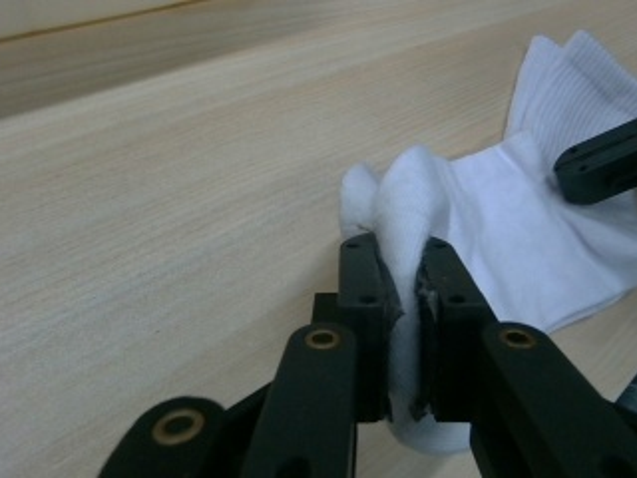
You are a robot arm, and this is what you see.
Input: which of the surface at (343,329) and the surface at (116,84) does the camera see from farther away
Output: The surface at (116,84)
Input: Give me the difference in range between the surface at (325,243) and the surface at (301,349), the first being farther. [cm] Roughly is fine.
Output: 9cm
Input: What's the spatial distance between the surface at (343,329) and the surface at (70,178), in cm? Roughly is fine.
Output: 11cm
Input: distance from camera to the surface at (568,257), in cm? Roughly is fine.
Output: 18cm
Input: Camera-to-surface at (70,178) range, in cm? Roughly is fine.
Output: 14cm
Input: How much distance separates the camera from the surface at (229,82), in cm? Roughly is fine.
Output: 18cm
